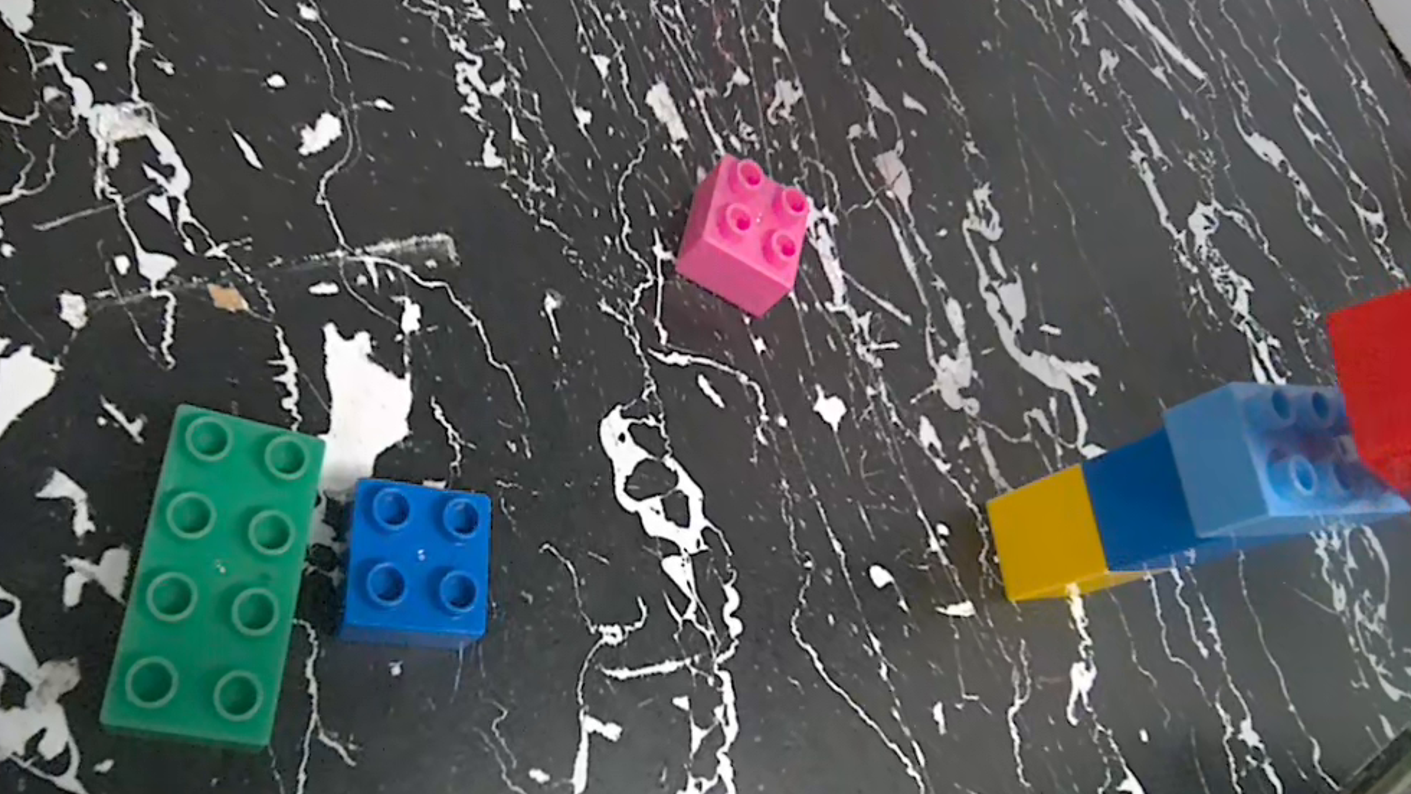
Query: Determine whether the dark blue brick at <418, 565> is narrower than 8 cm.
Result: Yes
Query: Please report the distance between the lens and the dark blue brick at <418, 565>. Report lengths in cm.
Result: 21.5 cm
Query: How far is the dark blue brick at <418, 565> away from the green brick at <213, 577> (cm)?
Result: 4.2 cm
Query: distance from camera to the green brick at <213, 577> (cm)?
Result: 19.6 cm
